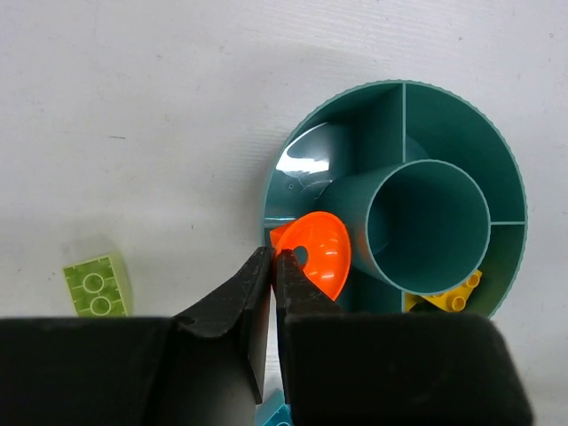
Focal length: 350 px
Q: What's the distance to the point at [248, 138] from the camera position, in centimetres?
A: 26.1 centimetres
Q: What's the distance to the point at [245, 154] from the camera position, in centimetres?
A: 26.1 centimetres
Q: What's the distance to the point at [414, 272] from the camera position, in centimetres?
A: 18.9 centimetres
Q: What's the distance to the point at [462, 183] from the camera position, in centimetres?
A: 16.6 centimetres
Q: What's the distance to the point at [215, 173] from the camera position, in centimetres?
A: 25.8 centimetres
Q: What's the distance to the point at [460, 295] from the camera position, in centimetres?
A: 20.3 centimetres
